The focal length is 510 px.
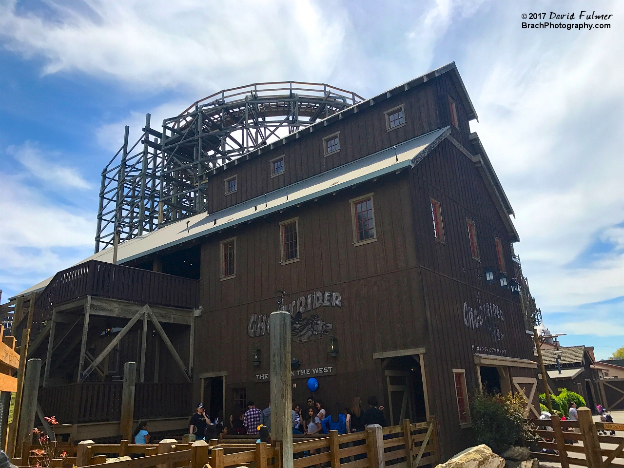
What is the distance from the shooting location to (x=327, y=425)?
11.0m

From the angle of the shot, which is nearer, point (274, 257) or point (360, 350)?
point (360, 350)

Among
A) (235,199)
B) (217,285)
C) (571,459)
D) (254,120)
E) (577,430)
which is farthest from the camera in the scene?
(254,120)

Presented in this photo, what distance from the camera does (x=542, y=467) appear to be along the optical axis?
12242mm

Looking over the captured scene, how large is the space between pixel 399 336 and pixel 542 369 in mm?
10261

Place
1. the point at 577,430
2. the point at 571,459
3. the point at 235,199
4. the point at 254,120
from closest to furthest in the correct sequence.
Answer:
1. the point at 571,459
2. the point at 577,430
3. the point at 235,199
4. the point at 254,120

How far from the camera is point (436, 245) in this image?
1422 centimetres

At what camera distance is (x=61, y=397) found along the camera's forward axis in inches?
557

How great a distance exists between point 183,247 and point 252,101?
16.9 m

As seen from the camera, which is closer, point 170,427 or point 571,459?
point 571,459

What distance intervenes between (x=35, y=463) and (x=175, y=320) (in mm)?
8504

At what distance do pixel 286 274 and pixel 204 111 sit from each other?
804 inches

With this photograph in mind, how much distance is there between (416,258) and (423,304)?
1.18 metres

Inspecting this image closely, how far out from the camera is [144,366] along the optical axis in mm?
16641

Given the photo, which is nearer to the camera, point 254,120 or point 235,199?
point 235,199

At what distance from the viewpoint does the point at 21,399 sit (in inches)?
410

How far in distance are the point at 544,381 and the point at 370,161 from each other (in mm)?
10931

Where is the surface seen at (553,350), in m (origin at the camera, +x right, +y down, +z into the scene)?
(18.07, 8.75, 38.34)

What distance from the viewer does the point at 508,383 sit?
51.9ft

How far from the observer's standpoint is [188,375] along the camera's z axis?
17031 millimetres

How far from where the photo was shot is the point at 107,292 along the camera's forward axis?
1581 centimetres

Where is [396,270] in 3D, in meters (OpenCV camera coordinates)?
(2.16, 0.95, 13.14)

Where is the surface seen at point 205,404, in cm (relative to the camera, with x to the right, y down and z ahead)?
(-342, 547, 1644)
